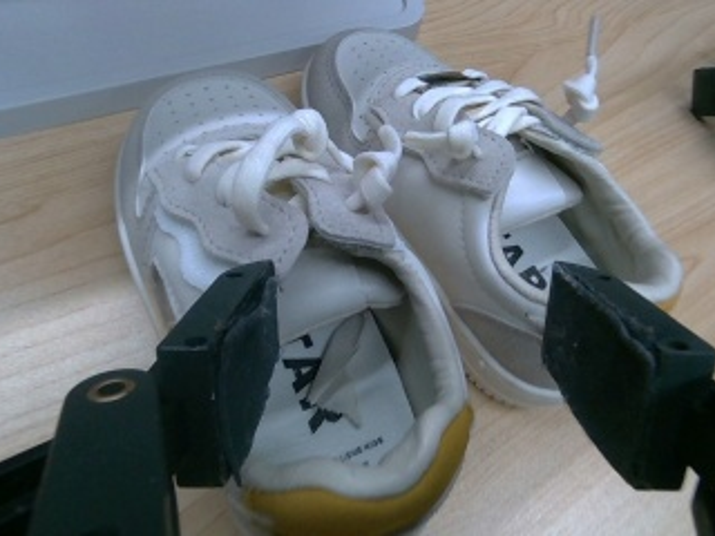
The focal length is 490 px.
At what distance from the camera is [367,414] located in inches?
5.75

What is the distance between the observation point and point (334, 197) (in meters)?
0.109

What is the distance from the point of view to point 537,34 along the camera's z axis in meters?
0.271

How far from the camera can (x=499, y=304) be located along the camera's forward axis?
130 mm

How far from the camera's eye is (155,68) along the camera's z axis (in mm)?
198

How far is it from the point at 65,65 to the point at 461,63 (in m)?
0.178

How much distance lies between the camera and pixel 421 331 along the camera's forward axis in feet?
0.377

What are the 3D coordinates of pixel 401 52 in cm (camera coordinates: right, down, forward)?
(1.7, -8.2, 18.3)

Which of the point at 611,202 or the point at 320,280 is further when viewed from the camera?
the point at 611,202

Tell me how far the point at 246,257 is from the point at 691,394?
0.248 feet

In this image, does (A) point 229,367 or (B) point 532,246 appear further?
(B) point 532,246

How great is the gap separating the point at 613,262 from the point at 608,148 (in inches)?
4.41

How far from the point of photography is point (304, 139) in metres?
0.111

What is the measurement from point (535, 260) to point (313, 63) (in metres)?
0.112

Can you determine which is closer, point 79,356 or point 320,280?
point 320,280

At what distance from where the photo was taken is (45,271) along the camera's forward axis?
16.1 centimetres

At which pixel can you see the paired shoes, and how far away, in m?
(363, 257), 0.118 m

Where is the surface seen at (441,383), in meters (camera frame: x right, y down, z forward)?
(0.018, 0.025, 0.106)
